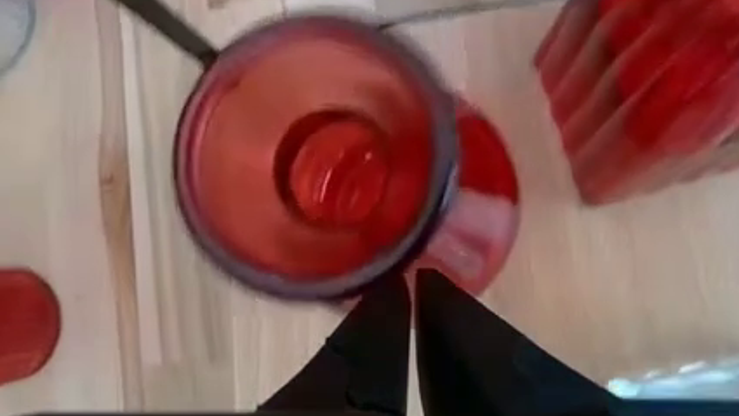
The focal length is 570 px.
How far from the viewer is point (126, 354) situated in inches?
9.58

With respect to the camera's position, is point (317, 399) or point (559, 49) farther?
point (559, 49)

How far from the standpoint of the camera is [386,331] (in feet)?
0.256

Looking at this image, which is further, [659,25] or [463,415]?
[659,25]

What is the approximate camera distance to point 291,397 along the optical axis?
0.061 metres

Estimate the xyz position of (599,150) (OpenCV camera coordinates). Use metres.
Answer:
(0.058, -0.015, 0.143)

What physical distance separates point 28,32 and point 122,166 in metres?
0.086

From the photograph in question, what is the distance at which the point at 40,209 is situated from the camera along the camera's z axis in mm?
258

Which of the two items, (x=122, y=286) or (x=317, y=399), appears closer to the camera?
(x=317, y=399)

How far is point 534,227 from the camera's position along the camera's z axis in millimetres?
168

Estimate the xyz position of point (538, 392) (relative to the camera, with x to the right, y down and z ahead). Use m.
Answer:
(0.018, 0.020, 0.062)

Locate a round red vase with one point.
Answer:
(315, 159)

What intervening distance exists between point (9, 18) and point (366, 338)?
0.868 feet

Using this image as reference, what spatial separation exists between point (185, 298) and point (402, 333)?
0.184 m

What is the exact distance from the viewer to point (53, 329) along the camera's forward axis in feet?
0.810

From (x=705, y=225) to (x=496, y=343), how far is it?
12.1 cm

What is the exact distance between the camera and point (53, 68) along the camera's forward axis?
26.4 cm

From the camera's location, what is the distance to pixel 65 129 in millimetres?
259
